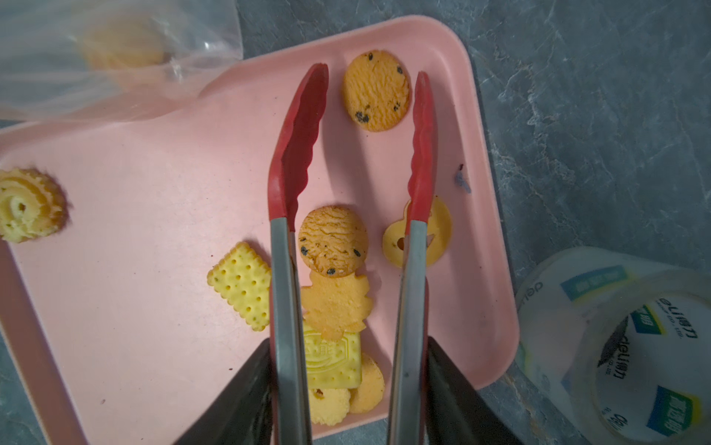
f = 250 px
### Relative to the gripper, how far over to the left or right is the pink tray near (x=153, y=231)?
Something like 12.5 centimeters to the left.

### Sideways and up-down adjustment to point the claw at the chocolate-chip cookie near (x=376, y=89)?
Move the gripper 1.4 centimeters to the right and 8.4 centimeters up.

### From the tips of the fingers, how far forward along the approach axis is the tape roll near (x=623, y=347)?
Around 5.9 centimeters to go.

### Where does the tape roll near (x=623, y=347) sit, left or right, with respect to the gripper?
right

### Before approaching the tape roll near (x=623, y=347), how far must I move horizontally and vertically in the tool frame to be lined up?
In gripper coordinates, pointing the fingers straight at the tape roll near (x=623, y=347) calls for a shift of 19.5 centimeters to the right and 7.0 centimeters down.

